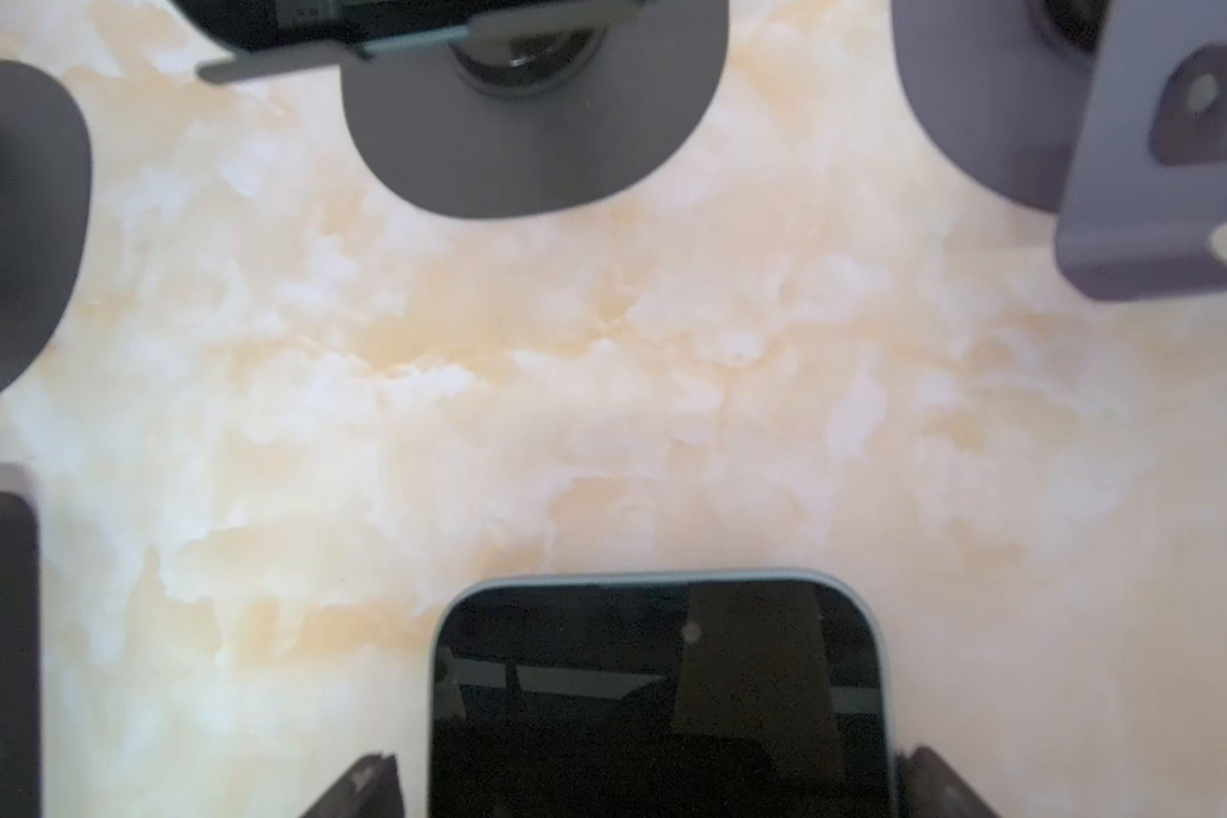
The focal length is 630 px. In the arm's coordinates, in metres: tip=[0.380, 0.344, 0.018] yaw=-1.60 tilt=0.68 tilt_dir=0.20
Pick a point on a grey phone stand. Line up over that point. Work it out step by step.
Grey phone stand: at (1153, 34)
Where the gripper would land: (632, 790)
Offset right in the image ≈ 0.069 m
Offset up in the image ≈ 0.091 m
Image right, in the arm's axes = (cos(yaw), sin(yaw)) = (cos(-1.60), sin(-1.60)) = (-0.029, -1.000)
Image up, in the arm's axes = (-sin(yaw), cos(yaw)) = (1.000, -0.029)
Move = offset right × image right + offset up × image up = 0.069 × (-0.029, -1.000) + 0.091 × (1.000, -0.029) = (0.089, -0.072) m
Target = tip + move = (0.380, 0.344) + (0.089, -0.072) = (0.469, 0.272) m
Length of the move = √(0.089² + (-0.072)²) = 0.114 m
Lined up before the move (within 0.02 m)? 0.114 ≥ 0.02, so no
